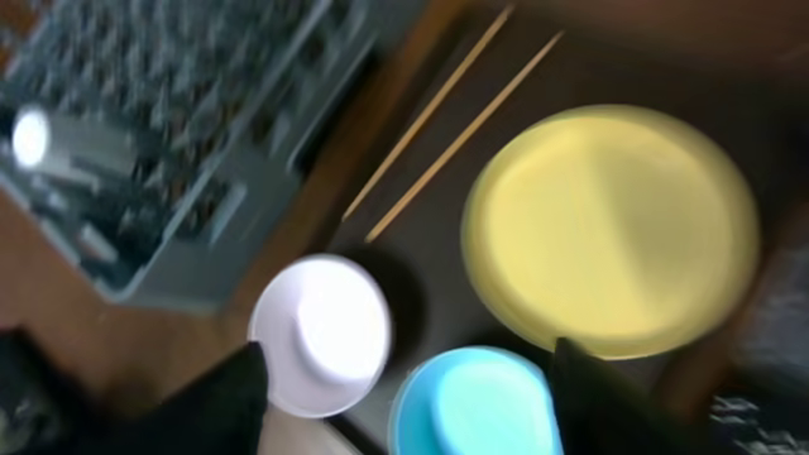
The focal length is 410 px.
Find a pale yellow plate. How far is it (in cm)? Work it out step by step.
Location: (611, 233)
Edge pixels: (592, 351), (631, 106)
Apparent size = √((631 − 592)² + (351 − 106)²) = 248 px
Physical size ≈ 19.6 cm
Depth = focal length × physical size ÷ apparent size = 410 × 19.6 ÷ 248 = 32.4 cm
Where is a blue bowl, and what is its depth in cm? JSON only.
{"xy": [473, 405], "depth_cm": 30.7}
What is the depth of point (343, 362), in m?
0.346
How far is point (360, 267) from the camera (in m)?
0.370
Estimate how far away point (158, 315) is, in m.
0.432
